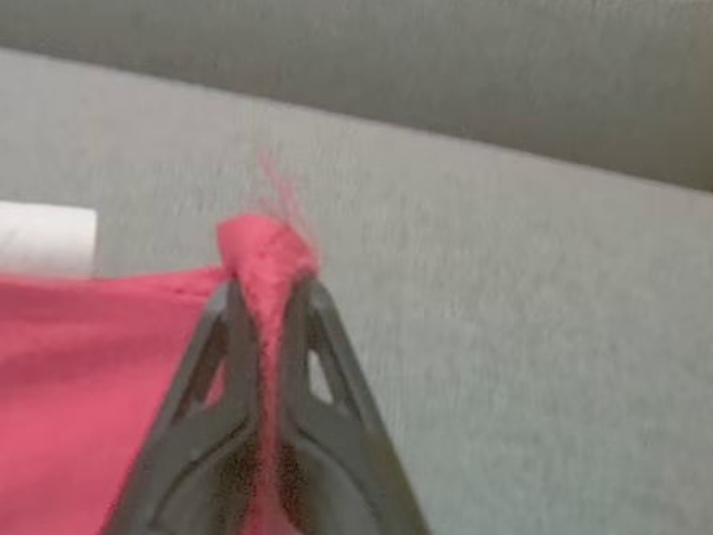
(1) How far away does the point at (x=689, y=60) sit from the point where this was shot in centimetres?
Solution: 41.8 cm.
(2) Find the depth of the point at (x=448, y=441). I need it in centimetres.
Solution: 17.9 cm.
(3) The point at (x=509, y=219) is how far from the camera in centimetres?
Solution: 23.9 cm.
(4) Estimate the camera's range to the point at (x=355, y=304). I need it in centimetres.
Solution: 19.9 cm.
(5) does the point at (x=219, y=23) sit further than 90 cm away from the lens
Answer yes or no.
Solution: No.
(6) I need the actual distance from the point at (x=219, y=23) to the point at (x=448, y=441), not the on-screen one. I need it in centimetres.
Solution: 28.0 cm.
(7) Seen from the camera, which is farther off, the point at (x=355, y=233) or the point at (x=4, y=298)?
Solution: The point at (x=355, y=233).
